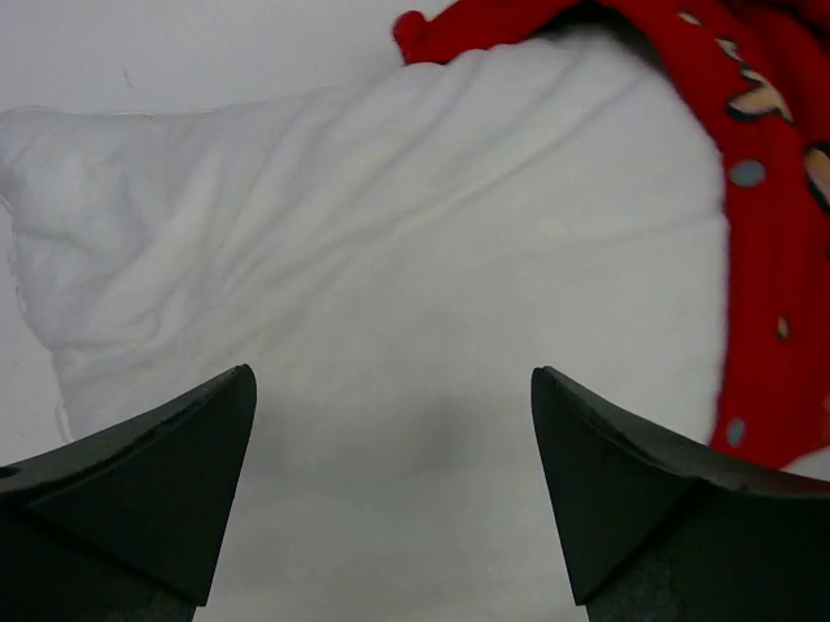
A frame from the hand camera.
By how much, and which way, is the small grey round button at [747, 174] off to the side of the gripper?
Right by 17.1 centimeters

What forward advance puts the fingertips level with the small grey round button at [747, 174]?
13.7 centimeters

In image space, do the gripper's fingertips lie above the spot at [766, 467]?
Yes

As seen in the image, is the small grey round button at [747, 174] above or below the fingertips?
Above

